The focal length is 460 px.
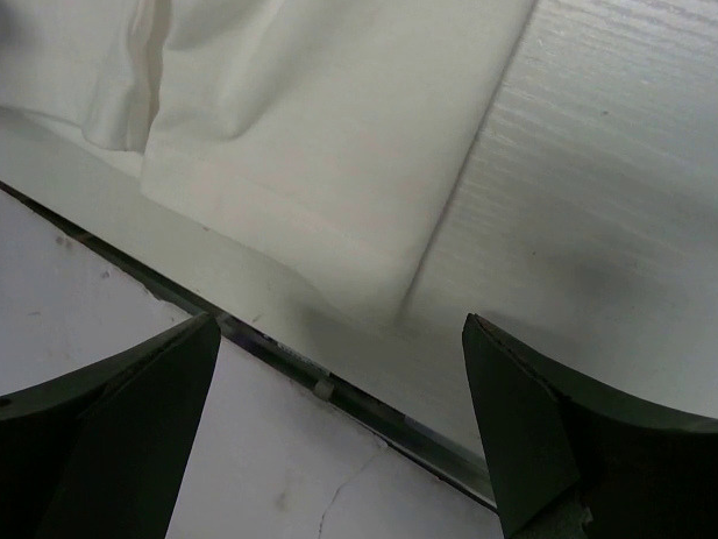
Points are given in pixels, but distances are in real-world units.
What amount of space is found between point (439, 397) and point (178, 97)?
0.519 feet

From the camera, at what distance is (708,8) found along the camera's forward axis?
0.11 meters

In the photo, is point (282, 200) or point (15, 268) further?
point (15, 268)

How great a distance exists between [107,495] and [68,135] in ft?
0.63

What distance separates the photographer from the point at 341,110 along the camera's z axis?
156 millimetres

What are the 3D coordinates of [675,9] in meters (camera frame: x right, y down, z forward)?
(0.078, -0.064, 0.112)

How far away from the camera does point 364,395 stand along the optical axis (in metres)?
0.20

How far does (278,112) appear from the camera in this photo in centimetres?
16.7

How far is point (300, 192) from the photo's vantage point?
0.571 ft

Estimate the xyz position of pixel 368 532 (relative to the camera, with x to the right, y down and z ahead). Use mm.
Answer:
(5, 128, 219)

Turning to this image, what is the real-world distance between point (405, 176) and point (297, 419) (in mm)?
125

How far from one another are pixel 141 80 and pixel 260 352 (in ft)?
0.41

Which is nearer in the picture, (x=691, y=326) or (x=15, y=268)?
(x=691, y=326)

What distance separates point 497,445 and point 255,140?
134 millimetres

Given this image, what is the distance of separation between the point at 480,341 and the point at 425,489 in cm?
9.7

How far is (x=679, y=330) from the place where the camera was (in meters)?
0.14

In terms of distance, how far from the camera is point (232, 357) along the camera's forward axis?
0.22 metres

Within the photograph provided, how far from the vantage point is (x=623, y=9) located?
0.382 ft

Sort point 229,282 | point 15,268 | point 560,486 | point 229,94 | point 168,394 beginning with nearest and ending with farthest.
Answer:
point 560,486, point 168,394, point 229,94, point 229,282, point 15,268

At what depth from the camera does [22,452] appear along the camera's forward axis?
2.50 inches

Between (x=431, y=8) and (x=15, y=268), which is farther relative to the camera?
(x=15, y=268)

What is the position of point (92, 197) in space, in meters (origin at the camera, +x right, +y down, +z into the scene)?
(-0.132, -0.036, 0.225)

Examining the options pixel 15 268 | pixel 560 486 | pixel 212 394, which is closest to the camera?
pixel 560 486
